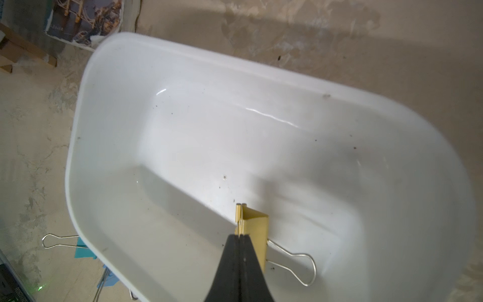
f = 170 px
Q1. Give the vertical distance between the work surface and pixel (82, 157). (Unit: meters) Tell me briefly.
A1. Pixel (82, 157) is 0.060 meters above the work surface.

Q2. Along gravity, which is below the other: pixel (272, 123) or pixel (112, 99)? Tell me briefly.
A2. The one that's lower is pixel (272, 123).

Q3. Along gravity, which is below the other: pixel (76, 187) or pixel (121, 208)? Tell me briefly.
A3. The one that's lower is pixel (121, 208).

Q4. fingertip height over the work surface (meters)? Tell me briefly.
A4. To bring its tips level with the work surface, the hand must descend 0.065 meters.

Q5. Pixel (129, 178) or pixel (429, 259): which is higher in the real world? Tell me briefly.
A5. The one that's higher is pixel (429, 259).

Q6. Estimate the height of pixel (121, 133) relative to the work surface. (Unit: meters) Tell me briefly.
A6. Measured up from the work surface, pixel (121, 133) is at 0.031 meters.

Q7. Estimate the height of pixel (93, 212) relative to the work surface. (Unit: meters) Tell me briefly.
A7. Relative to the work surface, the height of pixel (93, 212) is 0.055 meters.

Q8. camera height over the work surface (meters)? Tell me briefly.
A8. The lens's height over the work surface is 0.153 meters.

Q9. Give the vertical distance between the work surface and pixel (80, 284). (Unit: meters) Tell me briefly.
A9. Measured up from the work surface, pixel (80, 284) is at 0.000 meters.

